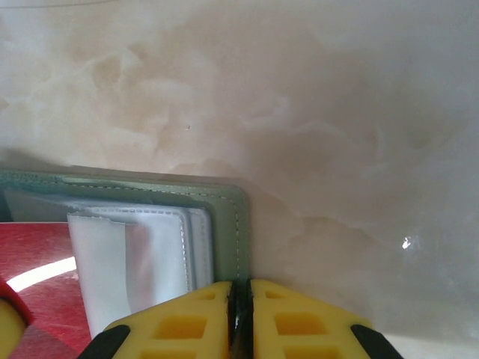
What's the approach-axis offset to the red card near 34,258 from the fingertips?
Roughly 1.2 centimeters
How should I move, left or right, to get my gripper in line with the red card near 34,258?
Left
